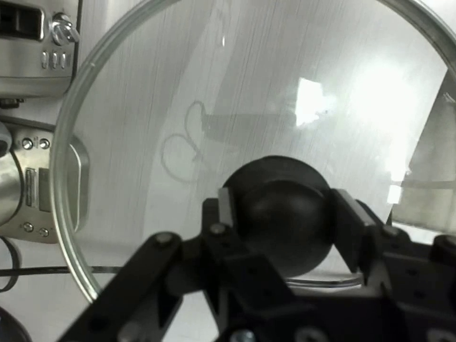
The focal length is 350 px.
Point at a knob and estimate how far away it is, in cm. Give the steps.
Position in the image: (66, 36)
Opposite edges: (51, 32), (73, 26)
Size in the image = sqrt((73 - 51)^2 + (32 - 26)^2) = 23 px
Physical size ≈ 2.4 cm
Distance = focal length * physical size / size in the image = 350 * 2.4 / 23 = 36.5 cm
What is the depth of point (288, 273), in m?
0.157
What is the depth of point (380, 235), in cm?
12.3
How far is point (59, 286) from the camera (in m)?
0.494
